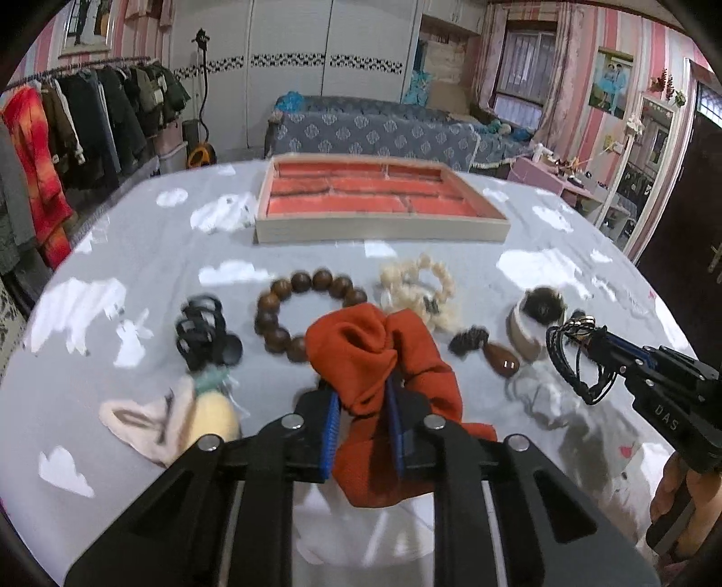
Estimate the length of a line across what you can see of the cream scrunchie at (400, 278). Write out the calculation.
Physical size ≈ 6.7 cm
Opposite edges: (381, 297), (455, 291)
Size in the image = √((455 - 381)² + (297 - 291)²) = 74 px
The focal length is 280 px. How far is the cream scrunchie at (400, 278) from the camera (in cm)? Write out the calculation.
Distance = focal length × physical size / size in the image = 280 × 6.7 / 74 = 25.4 cm
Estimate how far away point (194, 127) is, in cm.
223.6
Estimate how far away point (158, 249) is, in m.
0.268
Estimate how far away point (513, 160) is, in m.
1.670
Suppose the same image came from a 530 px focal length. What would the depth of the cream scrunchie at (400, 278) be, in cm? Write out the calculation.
Distance = focal length × physical size / size in the image = 530 × 6.7 / 74 = 48.0 cm
